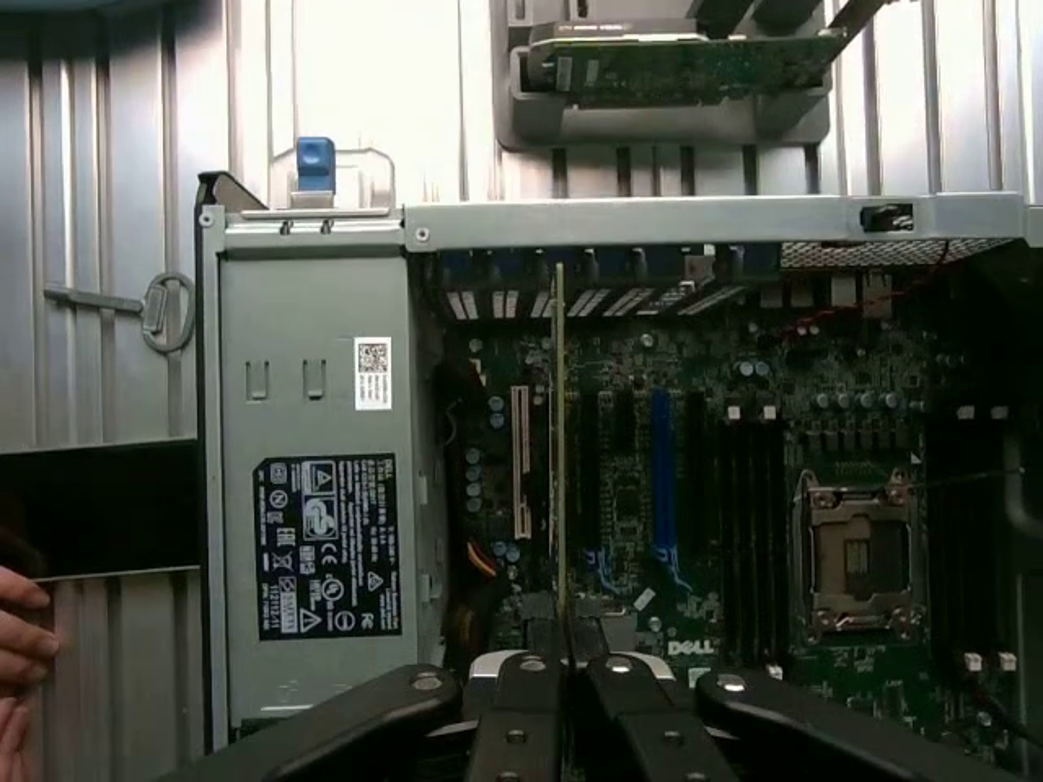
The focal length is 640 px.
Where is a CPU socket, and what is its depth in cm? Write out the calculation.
Pixel: (859, 574)
Endpoints: (855, 487), (860, 631)
Size in the image = √((860 - 855)² + (631 - 487)²) = 144 px
Real size ≈ 8.4 cm
Depth = focal length · real size / size in the image = 640 · 8.4 / 144 = 37.3 cm
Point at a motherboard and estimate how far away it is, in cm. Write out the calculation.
Pixel: (779, 481)
Endpoints: (468, 529), (992, 515)
Size in the image = √((992 - 468)² + (529 - 515)²) = 524 px
Real size ≈ 31.1 cm
Depth = focal length · real size / size in the image = 640 · 31.1 / 524 = 38.0 cm
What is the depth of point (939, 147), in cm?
40.4
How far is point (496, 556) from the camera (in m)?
0.366
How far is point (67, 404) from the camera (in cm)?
37.9
